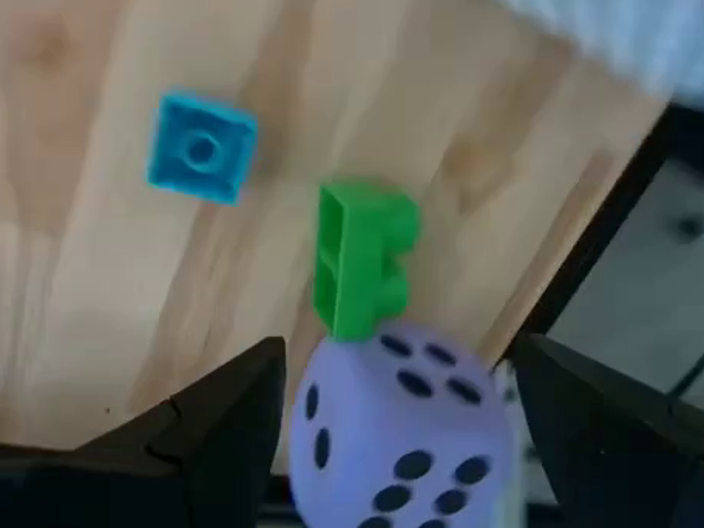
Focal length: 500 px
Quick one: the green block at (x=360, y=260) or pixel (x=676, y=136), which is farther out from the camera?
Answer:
Pixel (x=676, y=136)
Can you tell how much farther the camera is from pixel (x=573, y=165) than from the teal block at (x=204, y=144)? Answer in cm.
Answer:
6.5 cm
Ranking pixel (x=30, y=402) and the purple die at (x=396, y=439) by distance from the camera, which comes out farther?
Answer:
Pixel (x=30, y=402)
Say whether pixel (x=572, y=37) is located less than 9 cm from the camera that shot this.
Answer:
No
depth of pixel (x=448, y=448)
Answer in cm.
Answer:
19.2 cm
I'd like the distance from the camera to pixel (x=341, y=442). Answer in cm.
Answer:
19.9 cm
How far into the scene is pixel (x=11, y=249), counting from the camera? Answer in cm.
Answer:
19.6 cm
